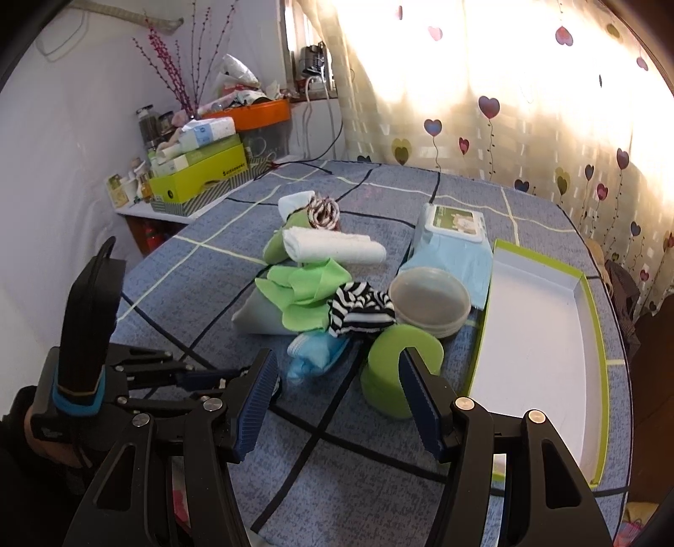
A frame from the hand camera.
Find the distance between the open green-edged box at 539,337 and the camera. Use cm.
21.5 centimetres

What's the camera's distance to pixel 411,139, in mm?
578 millimetres

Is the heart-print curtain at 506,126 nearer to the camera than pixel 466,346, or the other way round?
pixel 466,346

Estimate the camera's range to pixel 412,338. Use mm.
170 millimetres

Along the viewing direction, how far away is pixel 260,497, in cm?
13.7 centimetres

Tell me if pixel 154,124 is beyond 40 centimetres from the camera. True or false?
true

